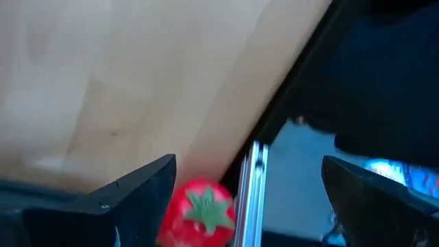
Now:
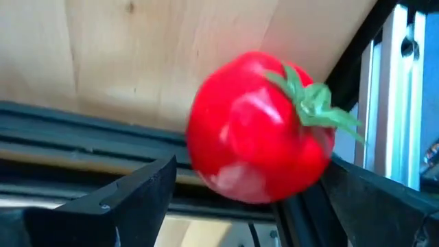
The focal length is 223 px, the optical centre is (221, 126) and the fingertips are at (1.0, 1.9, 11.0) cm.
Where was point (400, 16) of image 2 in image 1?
[256, 147]
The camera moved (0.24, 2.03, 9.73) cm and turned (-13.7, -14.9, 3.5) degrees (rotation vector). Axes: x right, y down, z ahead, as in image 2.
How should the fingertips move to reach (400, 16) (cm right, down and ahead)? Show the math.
Match in image 1: (256, 147)
Lens distortion: small
With the camera's turn undone = (256, 147) rotated by (13.7, 14.9, -3.5) degrees = (320, 88)
Disparity in x = 320 − 400 = -80 px
Pixels from centre = 320 − 221 = 99 px
Depth = (focal length × move right − pixels from centre × move ahead) / disparity = (223 × 0.24 − 99 × 9.73) / (-80) = (53.52 − 963.27) / (-80) = -909.75 / (-80) = 11.4 cm
Right of the camera ≈ 9.3 cm
Down from the camera ≈ -5.7 cm
Offset = (right, down, depth) − fingertips = (9.3, -5.7, 11.4) − (1.0, 1.9, 11.0) = (8.3, -7.6, 0.4) cm
If I closed now, would that point be between the fingertips? no
